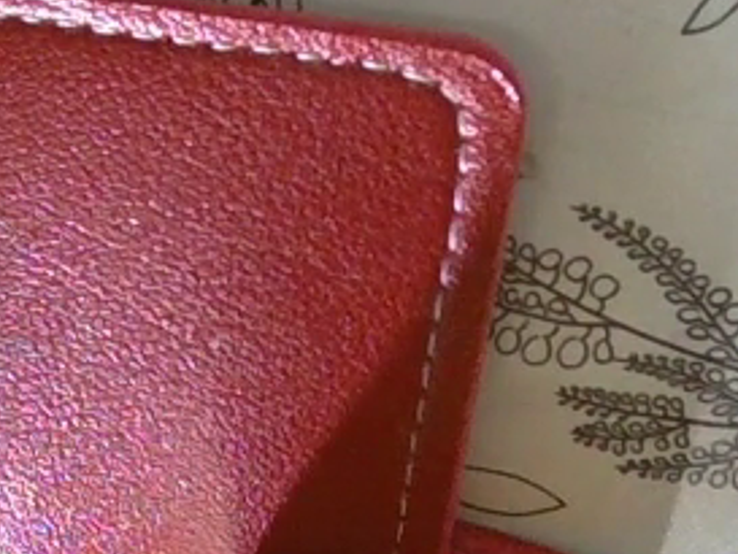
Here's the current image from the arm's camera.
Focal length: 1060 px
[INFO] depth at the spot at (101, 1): 74mm.
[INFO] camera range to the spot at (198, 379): 84mm.
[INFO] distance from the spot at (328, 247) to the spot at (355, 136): 9mm.
